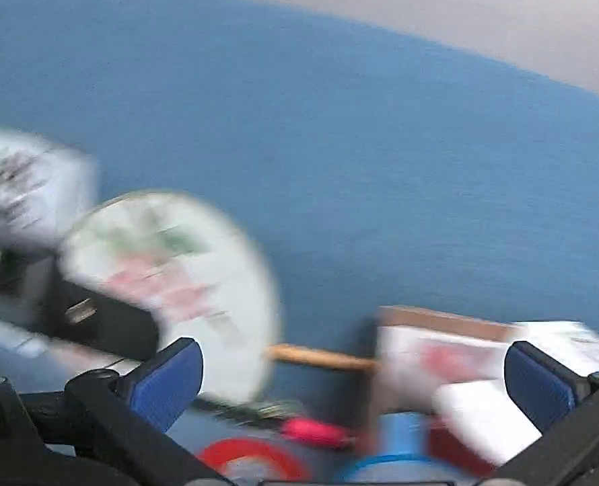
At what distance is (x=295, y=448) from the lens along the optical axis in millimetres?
356

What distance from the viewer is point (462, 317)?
0.345m

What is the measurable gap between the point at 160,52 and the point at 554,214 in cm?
35.5

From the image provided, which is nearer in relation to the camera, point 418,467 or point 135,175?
point 418,467

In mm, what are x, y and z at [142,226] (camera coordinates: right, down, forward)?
(-123, -13, 381)

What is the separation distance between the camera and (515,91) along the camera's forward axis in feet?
1.273

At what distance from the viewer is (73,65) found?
39.5cm

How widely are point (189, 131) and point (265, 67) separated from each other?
0.261ft

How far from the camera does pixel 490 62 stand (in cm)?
39.5

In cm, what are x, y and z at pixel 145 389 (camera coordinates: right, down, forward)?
(-3.2, 3.0, 9.9)

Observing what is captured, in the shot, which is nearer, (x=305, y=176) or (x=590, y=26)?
(x=305, y=176)

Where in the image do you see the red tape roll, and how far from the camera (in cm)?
(255, 458), 31.1 cm

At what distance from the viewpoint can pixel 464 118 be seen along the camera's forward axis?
0.384 meters

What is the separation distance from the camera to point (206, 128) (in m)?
0.385

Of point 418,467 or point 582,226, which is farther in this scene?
point 582,226

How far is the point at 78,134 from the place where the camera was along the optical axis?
1.276 ft

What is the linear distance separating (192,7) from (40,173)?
0.625 feet

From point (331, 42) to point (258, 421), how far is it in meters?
0.307
